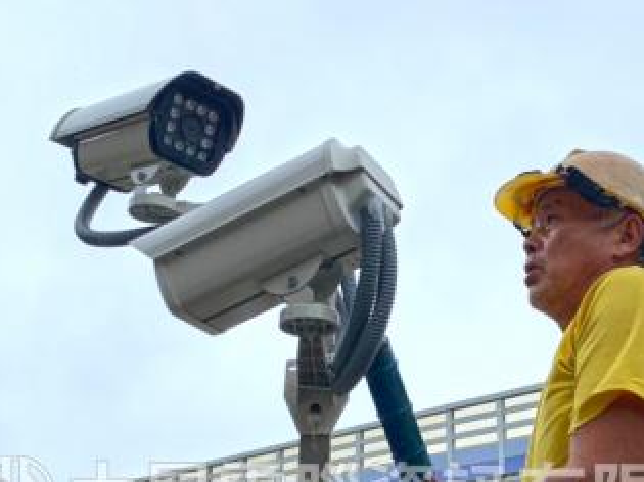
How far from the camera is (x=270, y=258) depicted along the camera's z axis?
2.10 m

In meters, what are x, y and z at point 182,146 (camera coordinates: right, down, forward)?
(-0.34, -0.23, 2.70)

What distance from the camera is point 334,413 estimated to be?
2.01 metres

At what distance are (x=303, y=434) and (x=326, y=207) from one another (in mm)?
429

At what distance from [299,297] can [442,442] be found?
10.1 m

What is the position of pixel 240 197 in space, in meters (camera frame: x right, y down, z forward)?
(-0.16, -0.08, 2.13)

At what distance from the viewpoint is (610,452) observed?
1.61 meters

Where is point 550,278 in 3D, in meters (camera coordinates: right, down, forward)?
(0.45, 0.07, 2.10)

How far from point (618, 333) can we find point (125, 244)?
1.37m

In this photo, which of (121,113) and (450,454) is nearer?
(121,113)

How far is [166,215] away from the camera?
2655 mm

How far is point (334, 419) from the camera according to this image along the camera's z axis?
202 cm

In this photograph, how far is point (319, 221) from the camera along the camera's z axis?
2053 millimetres

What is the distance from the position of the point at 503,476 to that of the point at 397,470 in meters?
7.79

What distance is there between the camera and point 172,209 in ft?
8.70

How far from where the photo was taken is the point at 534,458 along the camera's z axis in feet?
6.61

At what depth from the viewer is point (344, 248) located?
6.82ft

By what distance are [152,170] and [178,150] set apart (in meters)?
0.09

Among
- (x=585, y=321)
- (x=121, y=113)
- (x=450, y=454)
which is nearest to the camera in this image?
(x=585, y=321)

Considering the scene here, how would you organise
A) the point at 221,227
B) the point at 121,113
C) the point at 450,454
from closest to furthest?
the point at 221,227 → the point at 121,113 → the point at 450,454

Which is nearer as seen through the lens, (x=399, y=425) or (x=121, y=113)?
(x=399, y=425)

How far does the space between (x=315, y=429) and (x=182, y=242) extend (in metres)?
0.47

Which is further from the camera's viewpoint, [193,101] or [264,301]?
[193,101]
